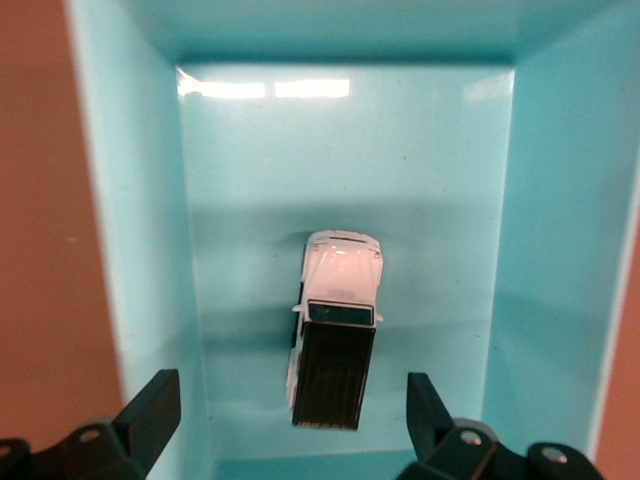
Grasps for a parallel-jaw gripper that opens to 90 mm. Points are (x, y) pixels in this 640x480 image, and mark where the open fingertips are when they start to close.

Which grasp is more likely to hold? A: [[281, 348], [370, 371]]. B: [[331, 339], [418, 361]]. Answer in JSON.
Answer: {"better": "A", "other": "finger_hits_object"}

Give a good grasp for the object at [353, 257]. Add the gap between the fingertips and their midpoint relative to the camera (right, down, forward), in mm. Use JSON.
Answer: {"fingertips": [[274, 317], [380, 331]], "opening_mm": 71, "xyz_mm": [4, 54, 254]}

